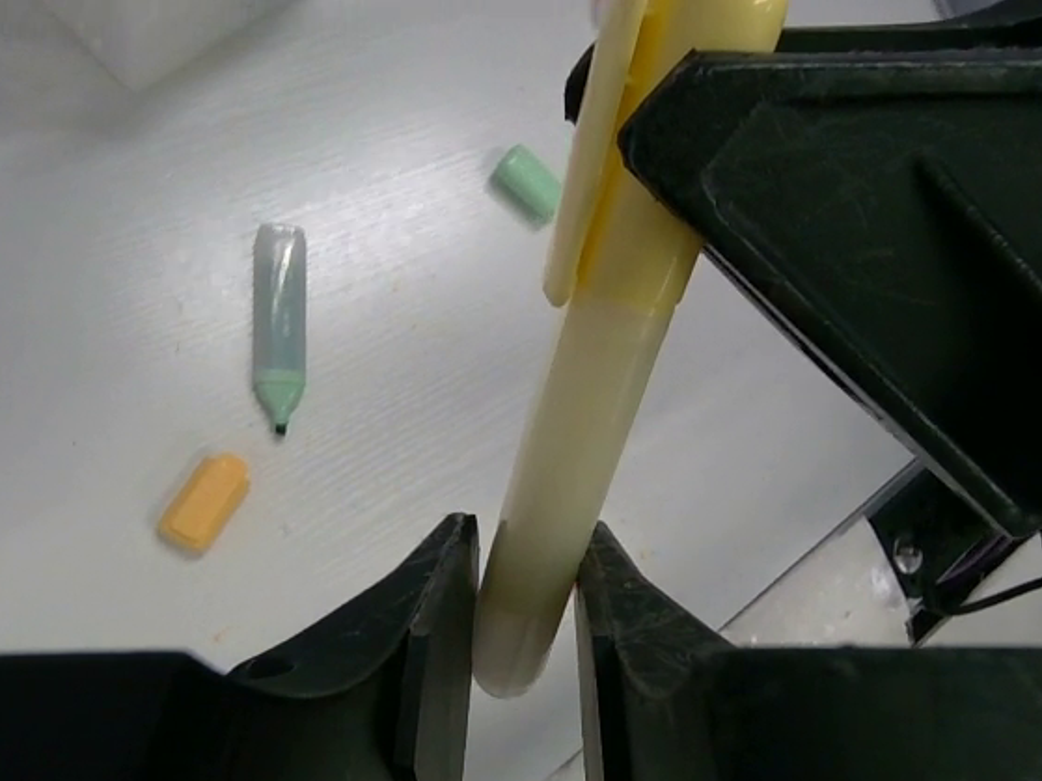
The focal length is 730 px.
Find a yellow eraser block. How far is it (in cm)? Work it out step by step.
Position in the image: (211, 494)
Opposite edges: (177, 542), (238, 457)
Size in pixels = sqrt((238 - 177)^2 + (542 - 457)^2) = 105 px
Real size ≈ 4.5 cm
Depth = focal length * real size / size in pixels = 730 * 4.5 / 105 = 31.3 cm
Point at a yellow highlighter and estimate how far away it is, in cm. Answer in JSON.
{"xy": [621, 254], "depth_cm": 9.9}
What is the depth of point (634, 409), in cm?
11.3
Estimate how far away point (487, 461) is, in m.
0.40
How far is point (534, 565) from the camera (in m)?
0.12
